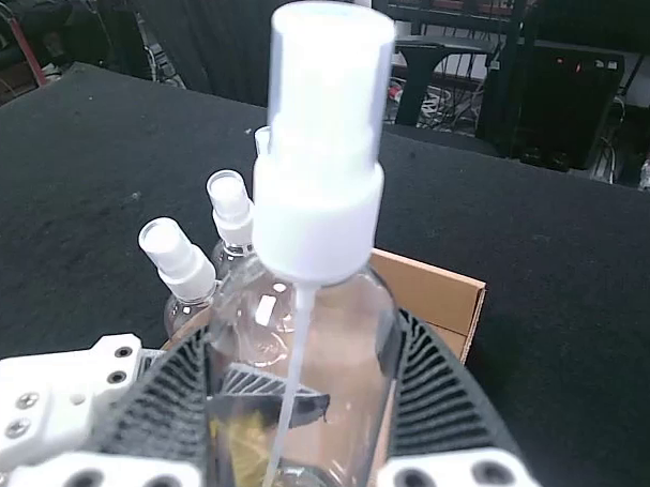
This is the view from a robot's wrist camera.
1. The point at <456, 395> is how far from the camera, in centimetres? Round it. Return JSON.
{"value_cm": 9}
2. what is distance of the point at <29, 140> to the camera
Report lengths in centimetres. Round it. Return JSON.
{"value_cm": 53}
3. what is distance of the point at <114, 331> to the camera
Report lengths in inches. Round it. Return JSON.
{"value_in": 14}
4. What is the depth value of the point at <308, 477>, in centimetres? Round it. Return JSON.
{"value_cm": 11}
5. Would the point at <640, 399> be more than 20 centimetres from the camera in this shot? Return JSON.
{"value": true}
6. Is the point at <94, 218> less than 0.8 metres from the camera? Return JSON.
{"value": true}
